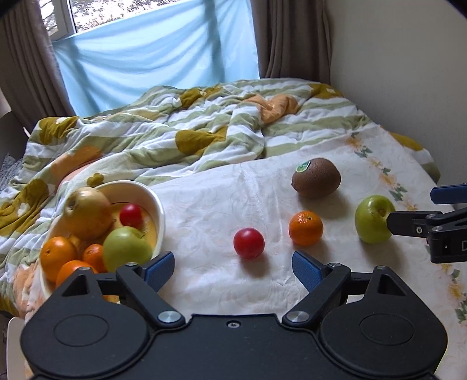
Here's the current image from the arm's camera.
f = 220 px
x, y, z in cm of the green apple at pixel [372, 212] relative to the camera (x right, y down, z forward)?
Answer:
14.0, 0.9, 18.8
